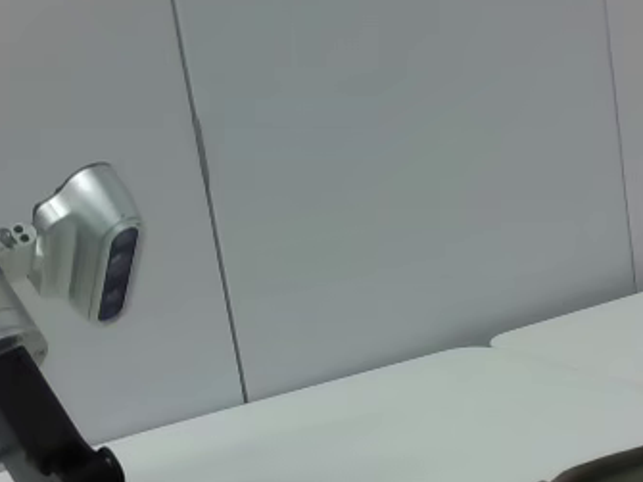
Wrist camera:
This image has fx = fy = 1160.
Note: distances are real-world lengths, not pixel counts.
**Question:** Let me check the distance from pixel (261, 398) to pixel (210, 81). No need to be exact.
**Answer:** 258 millimeters

**Question:** Work out how far pixel (261, 398) is from the camera's viewpoint. No need to be exact.
**Answer:** 944 millimeters

**Question:** pixel (281, 436) or pixel (572, 25) nearer to camera
**Answer:** pixel (281, 436)

**Question:** What distance separates pixel (436, 112) from the camera? No need to be exact.
**Answer:** 987 millimeters

**Question:** Please report the distance between the lens and pixel (283, 371). No need to be exact.
**Answer:** 951 millimeters

**Question:** distance from camera to pixel (210, 81)? No need to be exact.
**Answer:** 904 millimeters

**Question:** So how far away from us is pixel (317, 227) in this picture? No need to be exact.
**Answer:** 953 millimeters

**Question:** what's the real distance pixel (572, 25) to pixel (283, 371)
No need to be exact.
**Answer:** 394 millimeters

